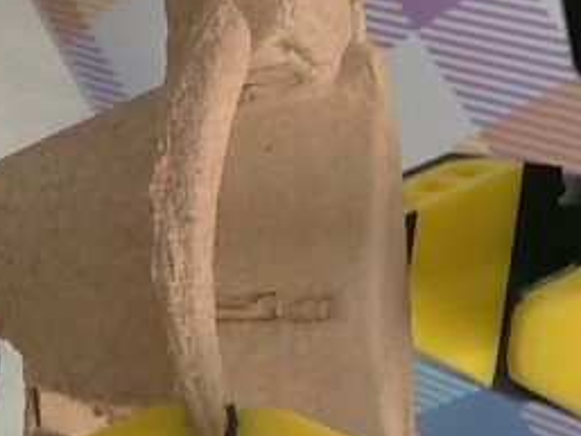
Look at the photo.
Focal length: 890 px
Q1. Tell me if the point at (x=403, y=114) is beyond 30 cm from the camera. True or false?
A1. true

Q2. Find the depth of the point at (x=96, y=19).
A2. Maybe 80.7 cm.

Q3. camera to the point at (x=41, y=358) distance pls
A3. The depth is 11.1 cm.

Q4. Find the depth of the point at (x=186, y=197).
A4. It's 7.9 cm away.

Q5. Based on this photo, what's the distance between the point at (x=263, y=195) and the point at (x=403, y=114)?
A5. Approximately 56.3 cm.

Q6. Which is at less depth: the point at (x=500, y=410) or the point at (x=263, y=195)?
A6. Going with the point at (x=263, y=195).

